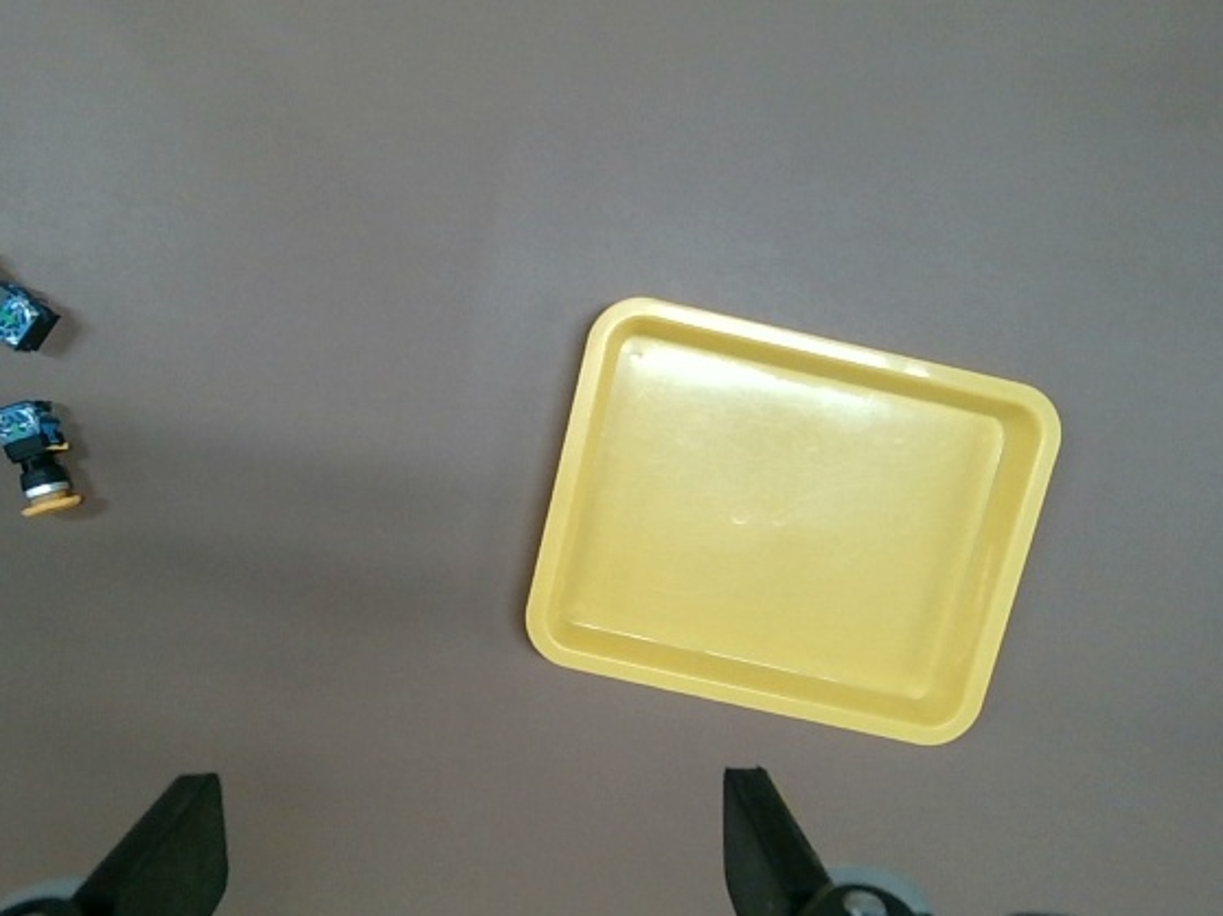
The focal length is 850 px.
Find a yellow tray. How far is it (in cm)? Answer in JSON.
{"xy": [792, 522], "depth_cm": 61.5}
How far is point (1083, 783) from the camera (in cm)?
63.2
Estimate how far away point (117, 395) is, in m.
0.61
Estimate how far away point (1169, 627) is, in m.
0.62
